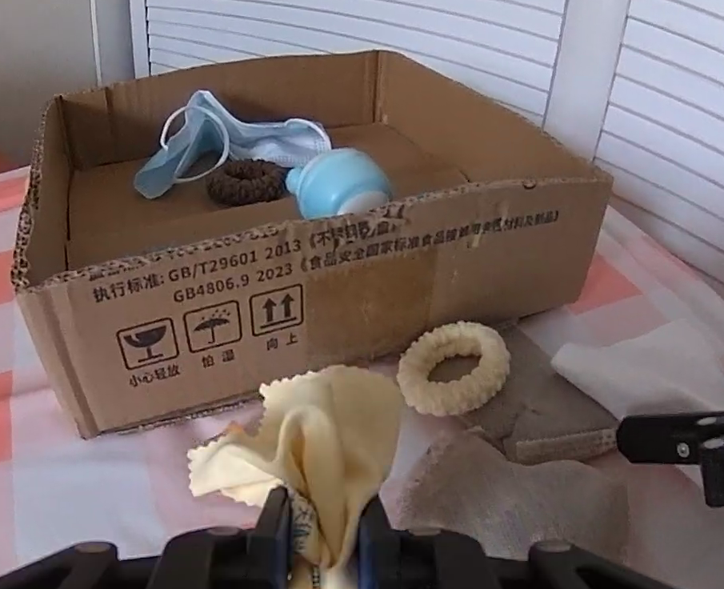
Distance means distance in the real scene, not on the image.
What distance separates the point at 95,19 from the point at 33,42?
11.3 centimetres

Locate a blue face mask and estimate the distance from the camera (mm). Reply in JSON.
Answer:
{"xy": [221, 146], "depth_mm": 371}

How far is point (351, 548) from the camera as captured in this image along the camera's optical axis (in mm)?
117

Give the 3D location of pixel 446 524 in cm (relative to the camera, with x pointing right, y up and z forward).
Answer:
(2.9, -7.5, 18.5)

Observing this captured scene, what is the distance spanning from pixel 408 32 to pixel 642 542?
1.746 feet

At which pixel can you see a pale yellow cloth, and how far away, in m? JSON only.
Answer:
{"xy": [333, 442], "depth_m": 0.134}

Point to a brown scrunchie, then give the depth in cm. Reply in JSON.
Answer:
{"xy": [246, 184], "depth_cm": 33.4}

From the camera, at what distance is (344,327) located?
0.236m

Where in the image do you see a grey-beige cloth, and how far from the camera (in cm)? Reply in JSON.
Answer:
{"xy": [517, 474], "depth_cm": 19.0}

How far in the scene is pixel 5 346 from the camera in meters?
0.255

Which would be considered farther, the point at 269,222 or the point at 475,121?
the point at 475,121

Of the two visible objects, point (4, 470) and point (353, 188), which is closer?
point (4, 470)

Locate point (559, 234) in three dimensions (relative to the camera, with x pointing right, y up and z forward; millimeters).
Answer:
(89, 28, 259)

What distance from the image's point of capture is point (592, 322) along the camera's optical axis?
296mm

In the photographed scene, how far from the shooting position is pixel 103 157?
0.384m

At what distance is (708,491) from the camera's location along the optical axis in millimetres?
158

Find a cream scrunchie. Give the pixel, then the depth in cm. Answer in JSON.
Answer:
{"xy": [454, 368], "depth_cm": 24.6}

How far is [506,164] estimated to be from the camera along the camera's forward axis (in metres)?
0.331

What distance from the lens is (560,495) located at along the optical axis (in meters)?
0.184

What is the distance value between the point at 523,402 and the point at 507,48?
1.314 feet

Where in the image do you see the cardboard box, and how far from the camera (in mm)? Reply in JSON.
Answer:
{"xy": [333, 298], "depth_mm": 224}

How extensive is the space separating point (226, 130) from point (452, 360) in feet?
0.712

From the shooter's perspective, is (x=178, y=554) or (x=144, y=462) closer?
(x=178, y=554)
